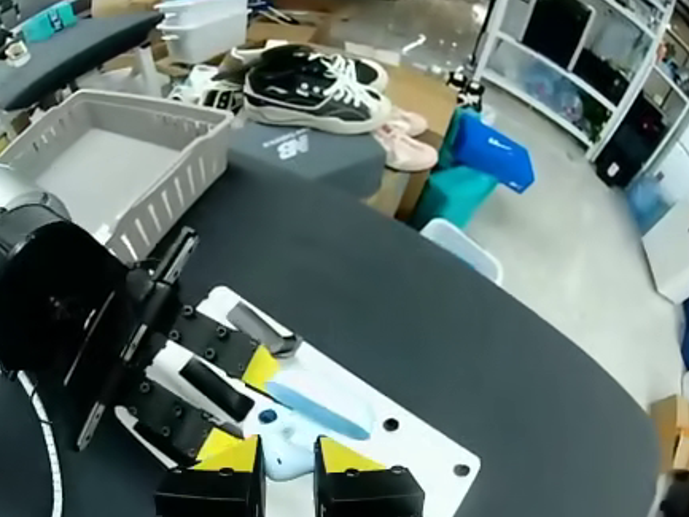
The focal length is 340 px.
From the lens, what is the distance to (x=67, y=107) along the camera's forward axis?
14.58 inches

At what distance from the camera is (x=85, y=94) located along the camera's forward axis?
1.250 ft

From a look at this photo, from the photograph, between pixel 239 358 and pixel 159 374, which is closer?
pixel 239 358

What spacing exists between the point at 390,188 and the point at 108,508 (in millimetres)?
861

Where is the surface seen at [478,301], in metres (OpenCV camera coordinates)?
(0.148, 0.042, 0.348)

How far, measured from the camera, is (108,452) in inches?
7.97

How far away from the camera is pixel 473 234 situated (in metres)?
1.454

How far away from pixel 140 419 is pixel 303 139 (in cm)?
60.3

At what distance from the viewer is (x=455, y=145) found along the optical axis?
1186 millimetres

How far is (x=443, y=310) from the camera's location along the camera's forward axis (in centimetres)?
33.3

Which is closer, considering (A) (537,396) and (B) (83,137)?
(A) (537,396)

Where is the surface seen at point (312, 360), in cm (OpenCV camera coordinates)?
(-2.6, 8.7, 27.6)

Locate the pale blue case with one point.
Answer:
(284, 439)

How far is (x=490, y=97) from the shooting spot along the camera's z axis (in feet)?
7.820

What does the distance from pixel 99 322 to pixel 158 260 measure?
187mm

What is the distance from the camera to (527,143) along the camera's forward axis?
207.9 cm

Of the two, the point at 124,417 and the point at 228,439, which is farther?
the point at 124,417

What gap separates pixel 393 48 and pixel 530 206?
191.0 centimetres
